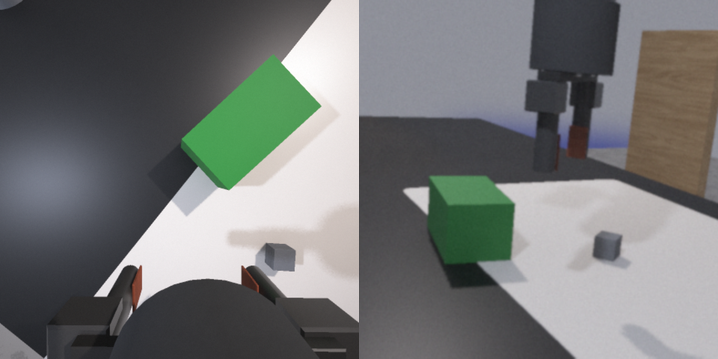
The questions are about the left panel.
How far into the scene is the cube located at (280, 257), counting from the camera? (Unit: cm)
21.4 cm
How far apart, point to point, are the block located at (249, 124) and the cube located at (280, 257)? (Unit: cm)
13.0 cm
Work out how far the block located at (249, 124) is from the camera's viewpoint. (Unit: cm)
18.1 cm
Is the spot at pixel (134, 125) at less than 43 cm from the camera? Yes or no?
yes
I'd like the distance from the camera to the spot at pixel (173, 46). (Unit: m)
0.232 m
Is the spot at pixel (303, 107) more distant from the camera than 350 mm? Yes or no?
no
